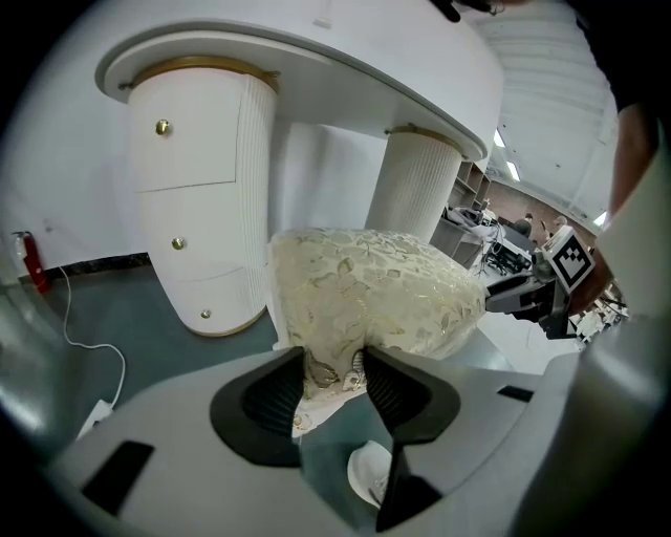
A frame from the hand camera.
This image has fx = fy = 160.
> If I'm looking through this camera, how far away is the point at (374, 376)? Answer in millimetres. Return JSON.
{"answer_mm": 94}
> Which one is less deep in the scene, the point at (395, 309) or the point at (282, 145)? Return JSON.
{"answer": "point at (395, 309)"}
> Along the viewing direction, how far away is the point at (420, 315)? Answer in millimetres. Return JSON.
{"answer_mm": 123}
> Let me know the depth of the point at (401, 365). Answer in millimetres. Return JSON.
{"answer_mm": 77}
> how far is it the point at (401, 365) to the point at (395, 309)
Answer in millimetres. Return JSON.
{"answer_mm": 52}
